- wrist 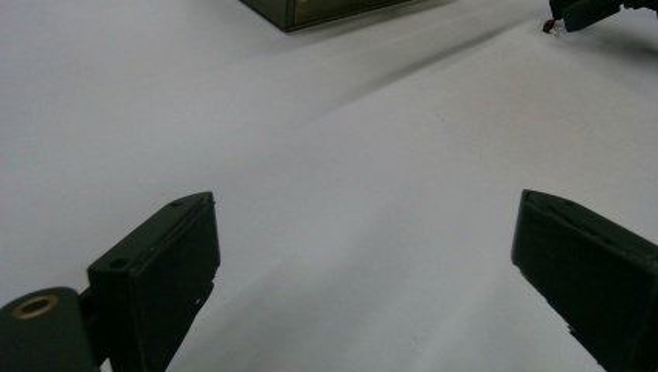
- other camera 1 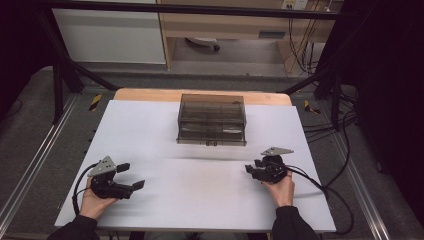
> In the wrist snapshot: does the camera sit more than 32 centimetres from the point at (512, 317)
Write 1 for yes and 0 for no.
0
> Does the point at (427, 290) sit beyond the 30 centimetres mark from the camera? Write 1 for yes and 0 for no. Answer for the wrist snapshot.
0
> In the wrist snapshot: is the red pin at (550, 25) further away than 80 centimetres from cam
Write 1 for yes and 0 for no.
0
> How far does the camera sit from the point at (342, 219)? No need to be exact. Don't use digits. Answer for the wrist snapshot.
Sixteen centimetres.
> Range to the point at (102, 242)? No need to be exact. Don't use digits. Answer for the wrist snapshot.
Thirteen centimetres.
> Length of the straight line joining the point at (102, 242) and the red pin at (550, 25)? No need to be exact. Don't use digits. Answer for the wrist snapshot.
Forty-three centimetres.
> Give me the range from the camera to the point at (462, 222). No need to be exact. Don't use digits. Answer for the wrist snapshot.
Seventeen centimetres.
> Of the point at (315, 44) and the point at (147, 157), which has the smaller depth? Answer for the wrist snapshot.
The point at (147, 157).
